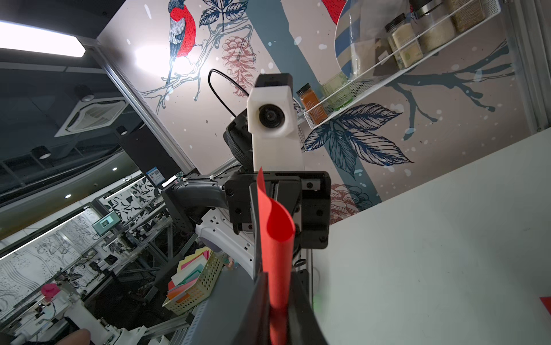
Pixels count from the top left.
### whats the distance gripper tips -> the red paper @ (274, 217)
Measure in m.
0.044

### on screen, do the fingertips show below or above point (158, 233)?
below

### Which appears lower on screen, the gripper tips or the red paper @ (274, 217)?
the gripper tips

